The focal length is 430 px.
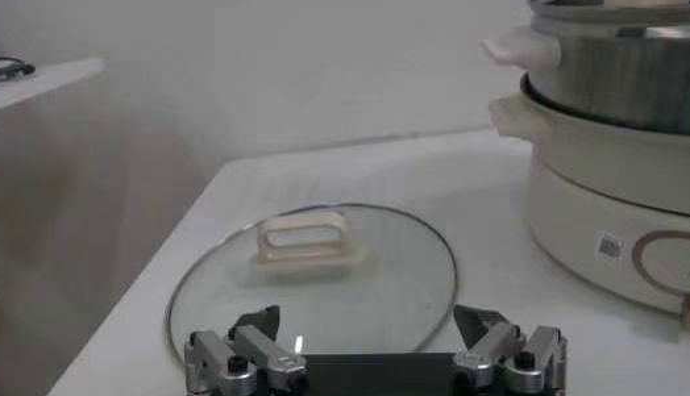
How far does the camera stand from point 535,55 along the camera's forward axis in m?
0.324

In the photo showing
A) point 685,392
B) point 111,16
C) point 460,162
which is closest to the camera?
point 685,392

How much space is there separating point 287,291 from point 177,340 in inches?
4.26

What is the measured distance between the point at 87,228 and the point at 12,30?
1.222 ft

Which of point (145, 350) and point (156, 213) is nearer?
point (145, 350)

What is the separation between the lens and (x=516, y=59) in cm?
32.8

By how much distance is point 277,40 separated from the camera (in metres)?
0.679

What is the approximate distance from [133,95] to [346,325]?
0.589 m

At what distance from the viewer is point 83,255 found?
0.905 meters

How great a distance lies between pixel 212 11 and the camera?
667 millimetres

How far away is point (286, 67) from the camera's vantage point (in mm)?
698

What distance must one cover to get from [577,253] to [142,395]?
370 mm

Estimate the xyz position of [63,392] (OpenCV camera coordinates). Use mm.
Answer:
(-232, 161, 348)

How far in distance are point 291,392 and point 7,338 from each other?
4.064ft

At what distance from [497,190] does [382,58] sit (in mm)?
284

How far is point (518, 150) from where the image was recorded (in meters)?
0.625

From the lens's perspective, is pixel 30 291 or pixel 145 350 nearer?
pixel 145 350

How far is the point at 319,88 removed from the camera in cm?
71.0

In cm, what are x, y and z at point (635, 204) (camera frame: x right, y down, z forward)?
(20.3, 0.5, 30.0)

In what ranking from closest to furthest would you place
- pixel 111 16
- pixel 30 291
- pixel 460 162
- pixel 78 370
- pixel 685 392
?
pixel 685 392 → pixel 78 370 → pixel 460 162 → pixel 111 16 → pixel 30 291

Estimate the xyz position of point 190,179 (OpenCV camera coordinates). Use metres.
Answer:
(-0.287, -0.034, 0.804)

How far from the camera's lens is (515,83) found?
0.682 meters

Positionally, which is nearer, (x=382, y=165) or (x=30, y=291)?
(x=382, y=165)
